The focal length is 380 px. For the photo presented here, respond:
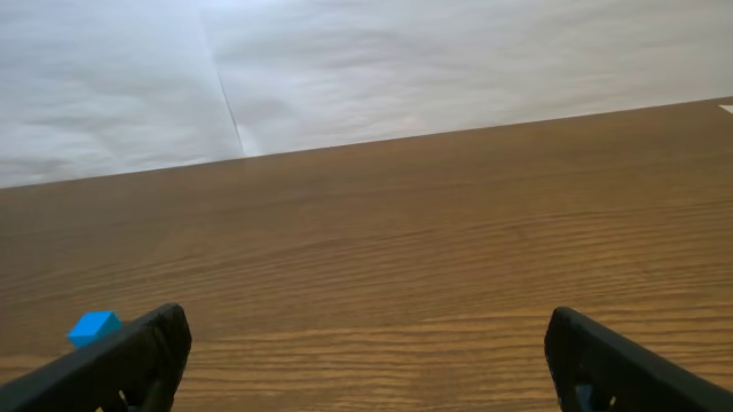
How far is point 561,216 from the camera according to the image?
0.398m

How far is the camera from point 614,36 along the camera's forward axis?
1.781 ft

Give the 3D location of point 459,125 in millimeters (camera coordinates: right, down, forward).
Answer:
(157, -140, 617)

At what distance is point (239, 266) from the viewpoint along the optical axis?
403 millimetres

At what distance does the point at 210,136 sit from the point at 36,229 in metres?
0.278

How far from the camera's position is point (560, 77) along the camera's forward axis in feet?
1.884

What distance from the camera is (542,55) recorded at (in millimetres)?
557

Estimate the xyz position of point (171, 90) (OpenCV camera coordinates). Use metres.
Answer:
(-0.305, -0.188, 0.589)

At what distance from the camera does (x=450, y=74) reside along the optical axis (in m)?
0.573

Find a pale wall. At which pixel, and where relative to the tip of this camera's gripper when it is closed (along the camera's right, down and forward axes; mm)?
(367, 69), offset (3, -244, 469)

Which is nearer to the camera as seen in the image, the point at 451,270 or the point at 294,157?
the point at 451,270

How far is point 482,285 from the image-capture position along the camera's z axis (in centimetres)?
33.3

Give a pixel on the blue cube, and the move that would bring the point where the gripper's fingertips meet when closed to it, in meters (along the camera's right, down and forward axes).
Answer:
(94,327), offset (-0.230, 0.070, 0.217)

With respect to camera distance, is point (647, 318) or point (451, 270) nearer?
point (647, 318)

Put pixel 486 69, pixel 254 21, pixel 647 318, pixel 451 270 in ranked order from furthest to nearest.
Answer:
pixel 486 69 → pixel 254 21 → pixel 451 270 → pixel 647 318

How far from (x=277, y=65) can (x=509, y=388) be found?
20.32 inches

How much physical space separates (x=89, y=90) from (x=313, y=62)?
14.22 inches

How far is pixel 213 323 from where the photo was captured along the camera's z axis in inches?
13.32

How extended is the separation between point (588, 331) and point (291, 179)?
50.8cm
